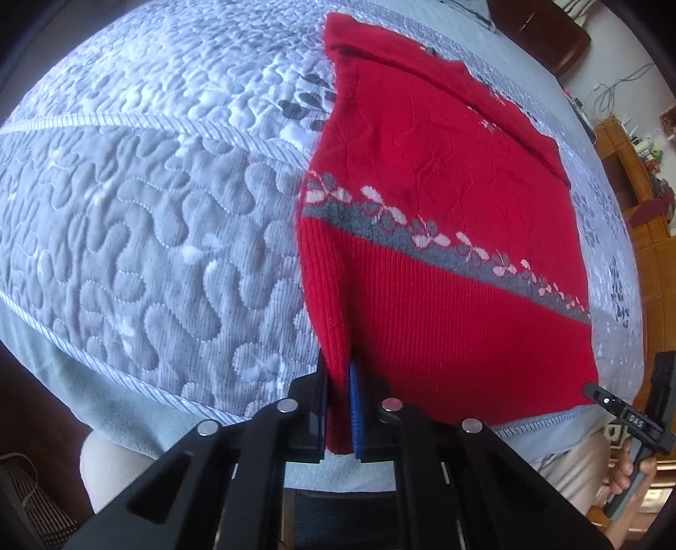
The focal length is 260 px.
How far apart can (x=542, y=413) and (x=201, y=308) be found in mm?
312

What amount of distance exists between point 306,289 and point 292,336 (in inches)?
0.97

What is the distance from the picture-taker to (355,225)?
143 mm

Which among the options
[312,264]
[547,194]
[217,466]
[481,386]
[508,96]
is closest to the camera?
[217,466]

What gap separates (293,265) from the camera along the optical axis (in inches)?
5.20

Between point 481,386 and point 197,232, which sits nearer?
point 197,232

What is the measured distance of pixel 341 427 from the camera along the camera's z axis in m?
0.108

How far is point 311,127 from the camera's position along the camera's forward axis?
0.161 metres

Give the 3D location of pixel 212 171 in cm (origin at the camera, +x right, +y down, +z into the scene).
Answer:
(-7.3, -6.8, 12.8)

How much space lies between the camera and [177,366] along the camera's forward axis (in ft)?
0.354

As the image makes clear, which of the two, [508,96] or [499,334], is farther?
[508,96]

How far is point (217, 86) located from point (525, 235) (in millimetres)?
311

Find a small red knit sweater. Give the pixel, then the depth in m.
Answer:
(443,203), 0.175 m

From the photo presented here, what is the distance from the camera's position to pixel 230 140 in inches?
5.35

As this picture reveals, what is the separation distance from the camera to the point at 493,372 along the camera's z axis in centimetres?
15.9

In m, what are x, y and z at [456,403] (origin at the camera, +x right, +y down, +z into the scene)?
(0.078, 0.075, 0.145)

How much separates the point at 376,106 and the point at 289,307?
7.39 inches

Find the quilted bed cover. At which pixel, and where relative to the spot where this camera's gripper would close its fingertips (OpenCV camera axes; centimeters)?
(148,220), offset (-10.2, -7.1, -2.1)

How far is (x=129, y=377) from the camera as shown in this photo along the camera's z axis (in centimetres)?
10.1
